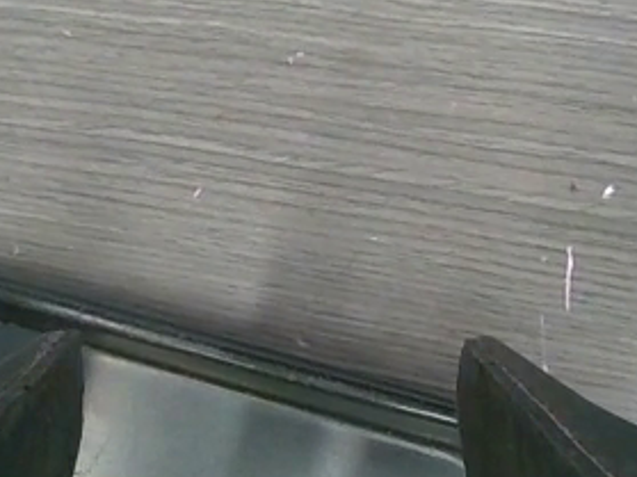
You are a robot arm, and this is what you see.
Q1. Depth of the spot at pixel (562, 67) from the viewer (mm)?
A1. 244 millimeters

Q2. From where this photo was taken, how far away is the spot at pixel (261, 395) (mm)?
A2. 248 millimeters

Q3. I'd like the distance from the camera to the spot at pixel (199, 19). (in mm)
A3. 264 millimeters

